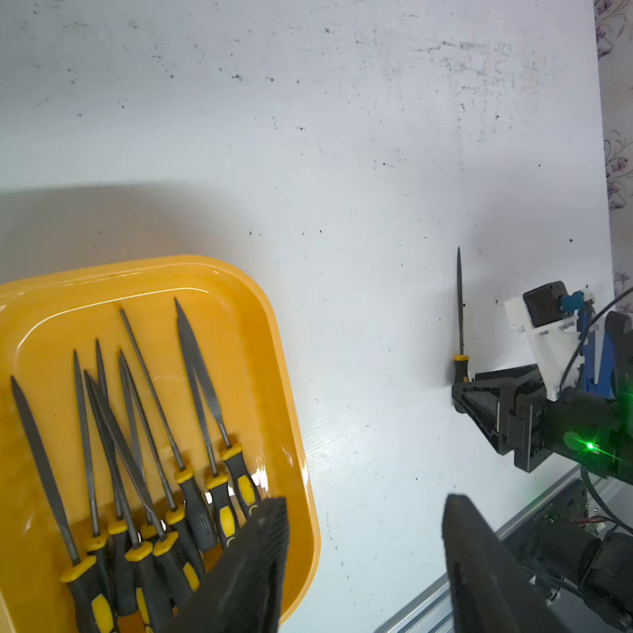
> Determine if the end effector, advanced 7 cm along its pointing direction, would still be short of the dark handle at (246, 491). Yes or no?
Yes.
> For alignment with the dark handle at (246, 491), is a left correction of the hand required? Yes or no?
Yes.
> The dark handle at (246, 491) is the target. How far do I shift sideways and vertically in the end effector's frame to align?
9.7 cm left, 15.7 cm down.
